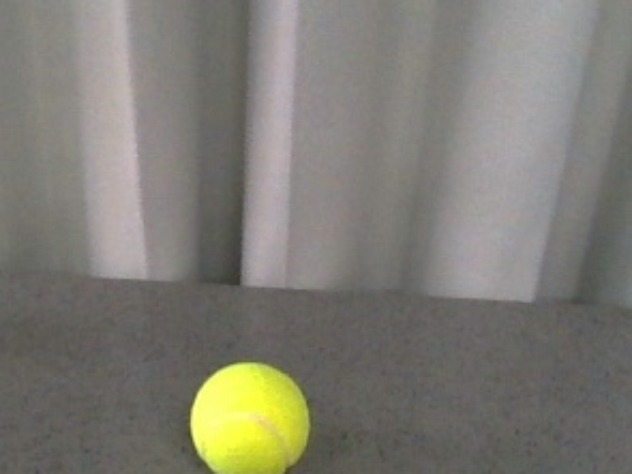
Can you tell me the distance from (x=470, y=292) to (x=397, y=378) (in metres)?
0.147

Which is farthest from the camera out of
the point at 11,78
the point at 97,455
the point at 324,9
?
the point at 11,78

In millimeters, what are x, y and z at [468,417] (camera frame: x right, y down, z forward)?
(98, 118, 567)

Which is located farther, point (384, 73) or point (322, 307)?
point (322, 307)

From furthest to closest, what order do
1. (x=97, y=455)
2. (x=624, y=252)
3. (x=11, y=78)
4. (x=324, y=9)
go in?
(x=624, y=252) > (x=11, y=78) > (x=324, y=9) > (x=97, y=455)

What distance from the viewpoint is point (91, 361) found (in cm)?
58.7

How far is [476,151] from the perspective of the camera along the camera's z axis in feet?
2.155

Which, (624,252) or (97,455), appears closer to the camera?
(97,455)

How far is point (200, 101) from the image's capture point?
2.116 ft

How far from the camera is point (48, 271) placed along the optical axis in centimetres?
71.6

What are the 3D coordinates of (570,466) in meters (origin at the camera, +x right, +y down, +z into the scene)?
(0.153, 0.140, 0.532)

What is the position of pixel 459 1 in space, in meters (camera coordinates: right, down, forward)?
(0.096, -0.162, 0.613)

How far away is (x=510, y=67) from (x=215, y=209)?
24.8 centimetres

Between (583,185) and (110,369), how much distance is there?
1.274 ft

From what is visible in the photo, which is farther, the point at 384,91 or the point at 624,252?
the point at 624,252

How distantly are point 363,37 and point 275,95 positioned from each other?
2.85 inches

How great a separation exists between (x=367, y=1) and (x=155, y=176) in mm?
201

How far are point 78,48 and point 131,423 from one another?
27.4 centimetres

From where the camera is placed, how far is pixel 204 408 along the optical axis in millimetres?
473

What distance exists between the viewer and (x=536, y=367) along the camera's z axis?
62.7 cm

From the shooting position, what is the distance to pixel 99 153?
648 mm

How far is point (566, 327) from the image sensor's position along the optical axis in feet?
2.230

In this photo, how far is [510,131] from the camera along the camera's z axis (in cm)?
64.0
